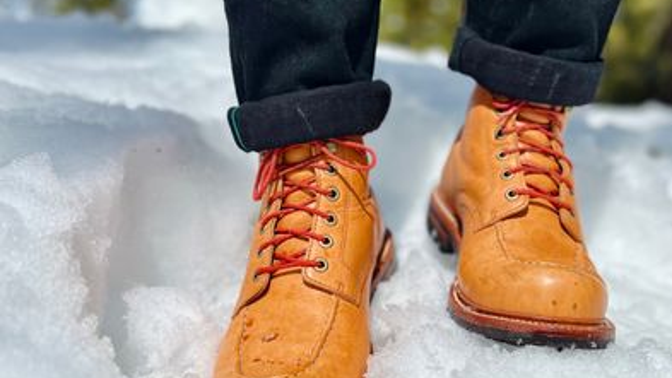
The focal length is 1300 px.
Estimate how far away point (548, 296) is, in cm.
105.7
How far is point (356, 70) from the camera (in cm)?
111.1
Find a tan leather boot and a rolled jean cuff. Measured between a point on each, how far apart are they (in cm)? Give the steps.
Tan leather boot: pixel (303, 300), depth ≈ 102.9 cm
Rolled jean cuff: pixel (310, 115), depth ≈ 106.9 cm
Gap across the image ≈ 14.7 cm
Depth gap = 106.9 - 102.9 = 4.0 cm
Distance = √(gap across the image² + depth gap²) = √(14.7² + 4.0²) = 15.2 cm
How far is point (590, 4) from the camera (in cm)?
112.6
